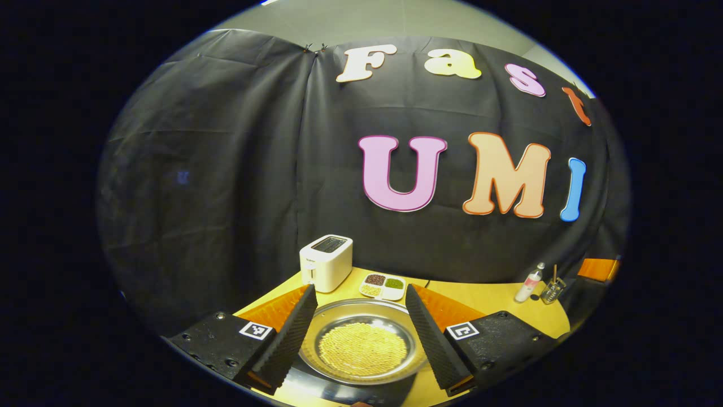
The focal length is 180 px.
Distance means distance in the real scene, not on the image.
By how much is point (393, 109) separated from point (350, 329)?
781 mm

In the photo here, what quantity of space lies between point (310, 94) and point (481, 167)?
32.08 inches

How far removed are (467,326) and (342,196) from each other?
68.1 centimetres

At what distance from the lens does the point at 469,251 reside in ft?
1.841

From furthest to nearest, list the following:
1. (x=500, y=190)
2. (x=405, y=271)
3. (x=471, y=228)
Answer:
(x=405, y=271) → (x=471, y=228) → (x=500, y=190)

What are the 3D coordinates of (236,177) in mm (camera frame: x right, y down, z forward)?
(-469, -127, 548)

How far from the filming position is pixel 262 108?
560 mm

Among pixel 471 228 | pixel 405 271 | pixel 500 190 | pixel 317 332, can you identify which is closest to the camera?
pixel 317 332

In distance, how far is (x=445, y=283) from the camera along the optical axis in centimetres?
60.1

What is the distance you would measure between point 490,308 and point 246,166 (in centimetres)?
108.0

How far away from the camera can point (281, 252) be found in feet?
2.496

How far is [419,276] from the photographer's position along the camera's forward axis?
650mm

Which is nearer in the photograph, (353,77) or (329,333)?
(329,333)

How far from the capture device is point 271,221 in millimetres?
713

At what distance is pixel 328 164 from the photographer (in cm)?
71.5

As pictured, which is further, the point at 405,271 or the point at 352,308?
the point at 405,271

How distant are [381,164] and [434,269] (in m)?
0.501

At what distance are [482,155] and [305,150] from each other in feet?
2.298

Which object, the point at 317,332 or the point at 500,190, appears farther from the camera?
the point at 500,190

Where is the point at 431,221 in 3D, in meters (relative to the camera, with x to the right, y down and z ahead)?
(0.244, 0.056, 0.595)

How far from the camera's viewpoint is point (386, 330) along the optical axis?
12.77 inches

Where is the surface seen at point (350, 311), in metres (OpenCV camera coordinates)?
(-0.026, 0.273, 0.352)

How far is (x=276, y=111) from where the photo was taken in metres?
0.619
